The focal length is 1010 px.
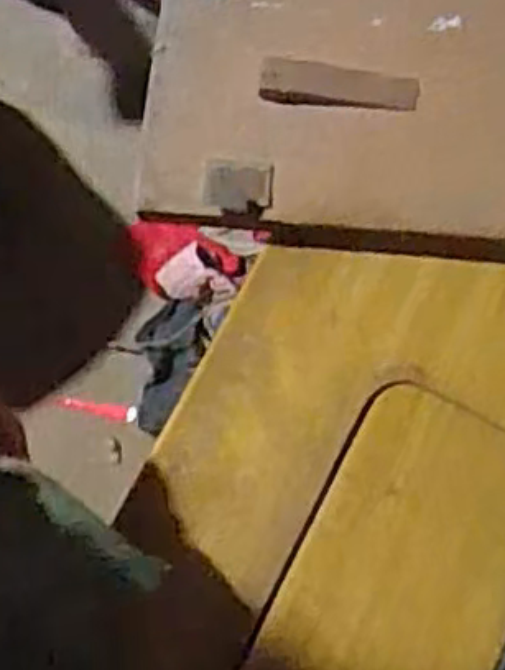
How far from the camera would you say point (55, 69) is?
1.29 m

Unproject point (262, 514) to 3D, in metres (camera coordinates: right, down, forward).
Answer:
(0.005, 0.078, 0.466)

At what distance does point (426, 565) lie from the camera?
459 mm

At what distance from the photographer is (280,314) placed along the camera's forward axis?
18.80 inches

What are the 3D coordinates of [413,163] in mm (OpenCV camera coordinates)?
(76, -81, 469)

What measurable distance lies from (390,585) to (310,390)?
9.0 cm

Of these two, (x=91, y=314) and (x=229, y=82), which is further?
(x=91, y=314)

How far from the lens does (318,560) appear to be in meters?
0.46

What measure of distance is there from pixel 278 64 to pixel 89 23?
2.879 ft

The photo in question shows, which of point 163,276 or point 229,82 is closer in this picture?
point 229,82

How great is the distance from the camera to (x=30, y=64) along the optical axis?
4.264ft

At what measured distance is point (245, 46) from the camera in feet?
1.57

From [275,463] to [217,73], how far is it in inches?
7.34

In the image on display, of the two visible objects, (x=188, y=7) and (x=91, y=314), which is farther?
(x=91, y=314)

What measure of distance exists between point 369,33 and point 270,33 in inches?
1.93

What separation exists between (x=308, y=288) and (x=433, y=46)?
13.4 centimetres

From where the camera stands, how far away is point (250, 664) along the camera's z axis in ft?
1.48

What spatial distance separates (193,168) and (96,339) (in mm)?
810

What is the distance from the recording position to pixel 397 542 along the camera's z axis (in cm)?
46.2

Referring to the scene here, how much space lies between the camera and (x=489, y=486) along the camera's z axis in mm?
466

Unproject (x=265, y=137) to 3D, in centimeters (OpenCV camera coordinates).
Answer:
(0.6, -9.4, 47.2)
